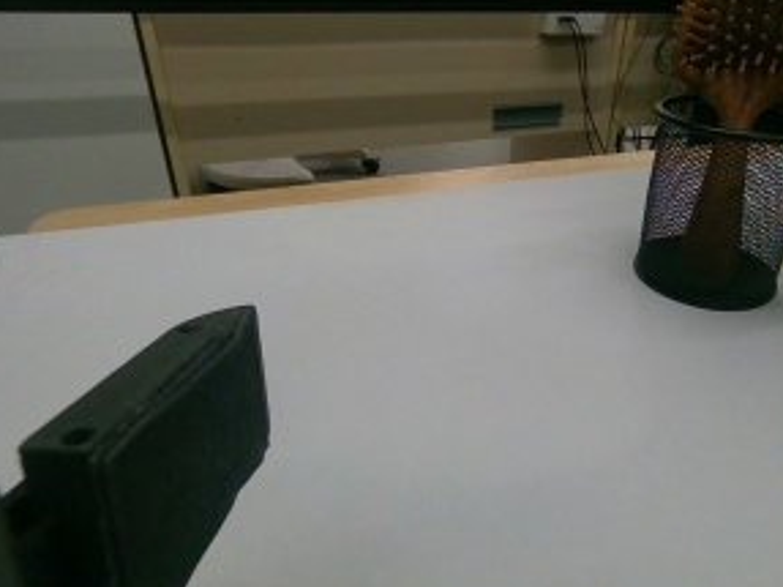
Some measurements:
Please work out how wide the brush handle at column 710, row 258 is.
roughly 23 millimetres
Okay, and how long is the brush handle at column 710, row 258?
Roughly 80 millimetres.
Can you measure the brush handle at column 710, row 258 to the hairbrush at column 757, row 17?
That's roughly 130 millimetres.
